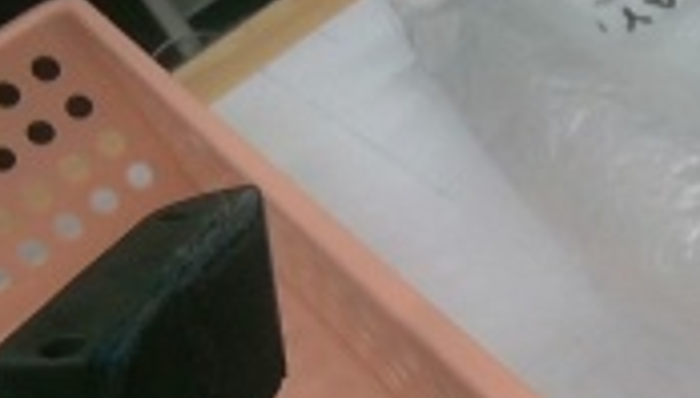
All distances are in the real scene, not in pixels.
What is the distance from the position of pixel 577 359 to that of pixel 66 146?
0.197 metres

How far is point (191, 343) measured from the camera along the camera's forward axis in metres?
0.089

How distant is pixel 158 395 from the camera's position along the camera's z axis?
0.082 metres

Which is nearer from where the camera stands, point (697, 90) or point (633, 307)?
point (633, 307)

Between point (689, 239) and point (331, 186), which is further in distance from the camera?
point (331, 186)

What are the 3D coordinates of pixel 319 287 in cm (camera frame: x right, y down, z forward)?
(-0.6, 2.1, 20.7)

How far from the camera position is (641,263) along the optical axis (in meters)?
0.229

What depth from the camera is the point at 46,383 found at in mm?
76

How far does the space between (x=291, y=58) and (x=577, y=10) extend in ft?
0.450

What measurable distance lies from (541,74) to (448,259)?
87 mm

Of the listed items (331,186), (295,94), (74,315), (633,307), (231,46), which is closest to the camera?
(74,315)

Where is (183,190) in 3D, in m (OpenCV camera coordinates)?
(-0.059, -0.002, 0.347)

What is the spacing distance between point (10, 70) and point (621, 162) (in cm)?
19.7

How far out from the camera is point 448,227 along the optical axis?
0.915 ft

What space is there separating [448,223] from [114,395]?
211mm

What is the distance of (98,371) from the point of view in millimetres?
75

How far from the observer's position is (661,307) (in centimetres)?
21.6

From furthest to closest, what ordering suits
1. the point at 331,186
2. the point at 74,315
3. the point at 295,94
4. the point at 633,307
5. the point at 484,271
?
1. the point at 295,94
2. the point at 331,186
3. the point at 484,271
4. the point at 633,307
5. the point at 74,315

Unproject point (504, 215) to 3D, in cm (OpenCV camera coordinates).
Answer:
(4.8, 0.5, 27.1)

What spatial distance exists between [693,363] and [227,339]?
5.56 inches

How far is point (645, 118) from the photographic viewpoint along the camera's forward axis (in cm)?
27.1

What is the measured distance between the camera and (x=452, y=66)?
34.7cm

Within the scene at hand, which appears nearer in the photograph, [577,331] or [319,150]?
[577,331]
